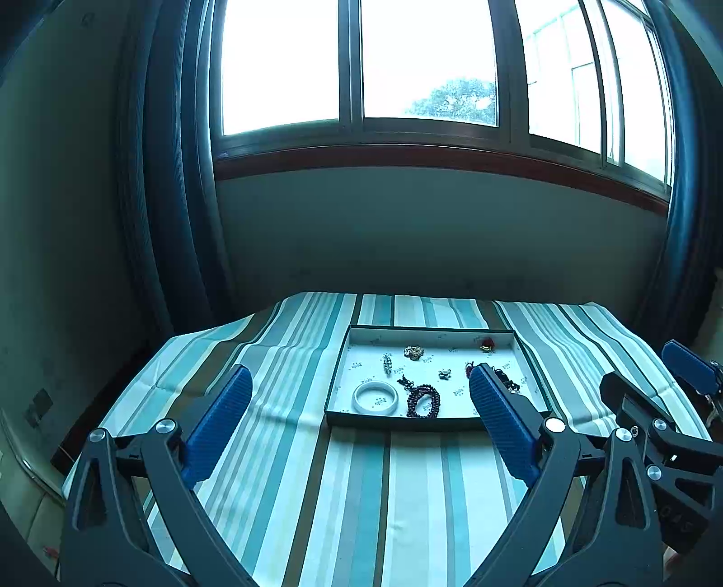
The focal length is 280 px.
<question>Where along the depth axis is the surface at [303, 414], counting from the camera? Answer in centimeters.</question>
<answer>37.7 centimeters</answer>
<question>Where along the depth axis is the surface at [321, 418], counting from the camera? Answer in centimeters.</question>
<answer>37.2 centimeters</answer>
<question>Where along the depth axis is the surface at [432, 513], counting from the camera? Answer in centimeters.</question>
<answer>23.7 centimeters</answer>
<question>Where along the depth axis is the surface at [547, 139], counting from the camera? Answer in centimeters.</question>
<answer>77.8 centimeters</answer>
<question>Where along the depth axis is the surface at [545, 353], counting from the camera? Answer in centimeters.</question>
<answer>46.8 centimeters</answer>
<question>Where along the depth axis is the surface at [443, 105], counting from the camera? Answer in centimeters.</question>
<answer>80.2 centimeters</answer>
